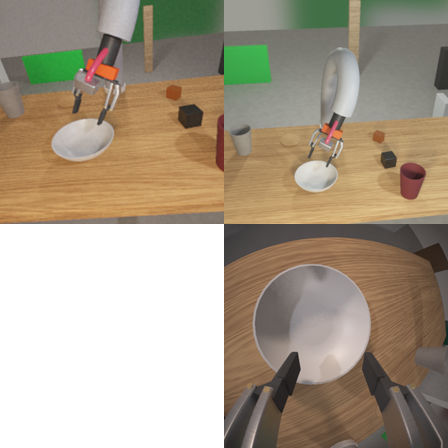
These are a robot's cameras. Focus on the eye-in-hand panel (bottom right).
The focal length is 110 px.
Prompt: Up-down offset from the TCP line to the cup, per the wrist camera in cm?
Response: 8.1 down

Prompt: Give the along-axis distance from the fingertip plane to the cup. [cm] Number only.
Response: 8.7

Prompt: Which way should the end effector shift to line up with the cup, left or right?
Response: right

